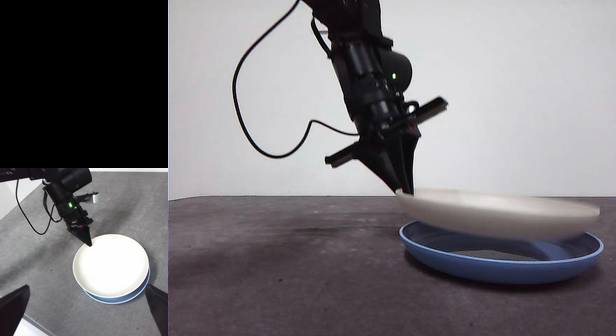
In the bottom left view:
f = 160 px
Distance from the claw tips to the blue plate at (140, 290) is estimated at 30.5 cm.
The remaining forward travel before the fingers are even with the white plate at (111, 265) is 30.7 cm.
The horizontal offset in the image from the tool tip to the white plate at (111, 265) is 6.8 cm to the right.
